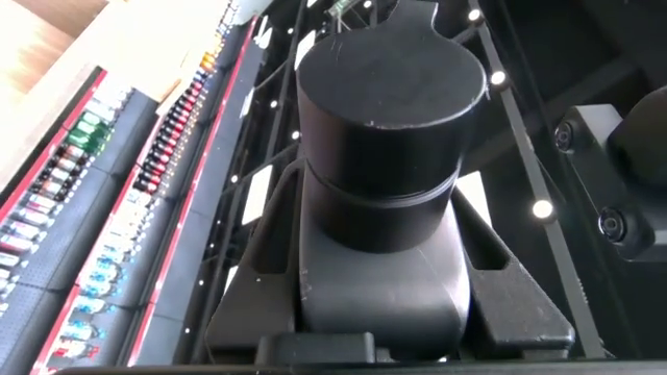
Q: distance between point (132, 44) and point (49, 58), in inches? 6.3 in
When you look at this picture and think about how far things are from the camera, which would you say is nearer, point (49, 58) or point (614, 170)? point (614, 170)
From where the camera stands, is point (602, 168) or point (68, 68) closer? point (602, 168)
